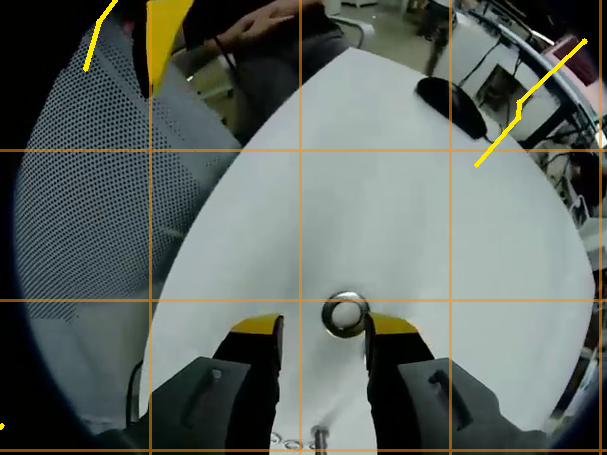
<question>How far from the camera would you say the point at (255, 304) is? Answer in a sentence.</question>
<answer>The point at (255, 304) sits about 14.0 cm away.</answer>
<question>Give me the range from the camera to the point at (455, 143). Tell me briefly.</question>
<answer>Roughly 17.9 cm from the viewpoint.</answer>
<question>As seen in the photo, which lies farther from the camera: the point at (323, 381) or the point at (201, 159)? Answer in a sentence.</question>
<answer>The point at (201, 159) sits farther back.</answer>
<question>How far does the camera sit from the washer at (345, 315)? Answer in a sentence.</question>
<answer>I'd estimate 13.9 cm.</answer>
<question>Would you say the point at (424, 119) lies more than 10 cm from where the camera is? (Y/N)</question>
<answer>Y</answer>
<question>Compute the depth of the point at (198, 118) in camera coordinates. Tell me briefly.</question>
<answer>Roughly 13.1 cm from the viewpoint.</answer>
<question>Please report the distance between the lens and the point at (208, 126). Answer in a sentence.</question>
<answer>It's about 14.3 cm away.</answer>
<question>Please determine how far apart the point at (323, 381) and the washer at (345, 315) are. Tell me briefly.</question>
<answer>Around 6.0 cm, point to point.</answer>
